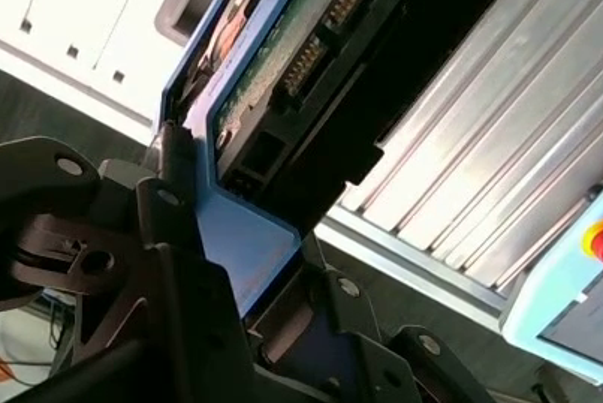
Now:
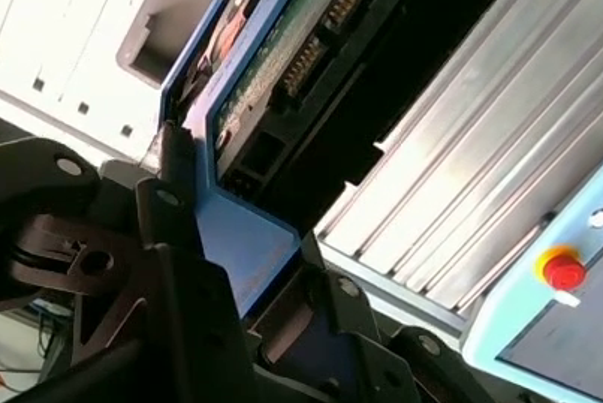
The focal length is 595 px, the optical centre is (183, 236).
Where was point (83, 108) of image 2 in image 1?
[118, 76]
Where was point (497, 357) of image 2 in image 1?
[539, 335]
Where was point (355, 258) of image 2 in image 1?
[393, 234]
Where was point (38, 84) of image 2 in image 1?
[72, 51]
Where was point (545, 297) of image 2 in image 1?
[592, 272]
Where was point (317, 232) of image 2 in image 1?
[355, 207]
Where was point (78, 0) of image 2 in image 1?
out of view
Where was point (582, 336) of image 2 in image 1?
out of view
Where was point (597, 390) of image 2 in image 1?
out of view
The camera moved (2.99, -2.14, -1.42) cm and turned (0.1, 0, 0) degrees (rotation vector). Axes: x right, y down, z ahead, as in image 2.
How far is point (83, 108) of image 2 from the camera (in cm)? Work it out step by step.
In image 1: (118, 76)
Lens distortion: small
Corrected for the turn = (118, 76) rotated by (-0.1, 0, 0) degrees = (118, 77)
Disparity in x = 118 - 83 = 35 px
Pixels from centre = 118 - 183 = -65 px
Depth = (focal length × move right - pixels from centre × move ahead) / disparity = (595 × 2.99 - (-65) × (-1.42)) / 35 = (1779.05 - 92.3) / 35 = 1686.75 / 35 = 48.2 cm
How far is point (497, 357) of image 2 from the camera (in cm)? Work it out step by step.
In image 1: (539, 335)
Lens distortion: small
Corrected for the turn = (539, 335) rotated by (-0.1, 0, 0) degrees = (539, 336)
Disparity in x = 539 - 497 = 42 px
Pixels from centre = 539 - 183 = 356 px
Depth = (focal length × move right - pixels from centre × move ahead) / disparity = (595 × 2.99 - 356 × (-1.42)) / 42 = (1779.05 - (-505.52)) / 42 = 2284.57 / 42 = 54.4 cm
